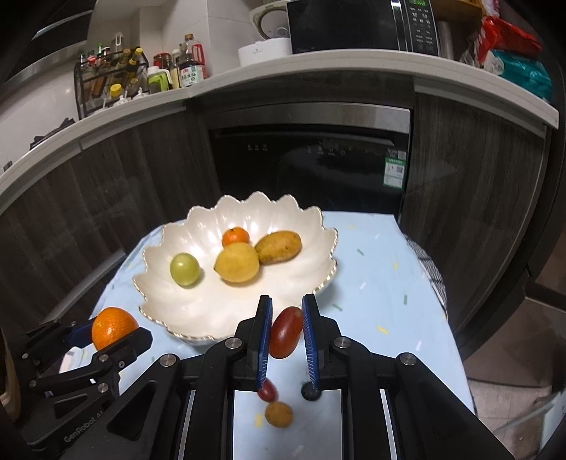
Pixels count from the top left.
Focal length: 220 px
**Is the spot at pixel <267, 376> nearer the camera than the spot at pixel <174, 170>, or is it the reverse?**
The spot at pixel <267, 376>.

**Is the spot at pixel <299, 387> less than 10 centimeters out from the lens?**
Nope.

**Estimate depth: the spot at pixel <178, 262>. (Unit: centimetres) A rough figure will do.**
Around 29 centimeters.

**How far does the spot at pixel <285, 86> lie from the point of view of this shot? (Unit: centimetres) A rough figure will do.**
Around 41 centimeters.

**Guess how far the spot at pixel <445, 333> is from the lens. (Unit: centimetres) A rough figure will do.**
Around 20 centimeters.

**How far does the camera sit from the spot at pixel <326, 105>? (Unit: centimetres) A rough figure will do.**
Around 39 centimeters.

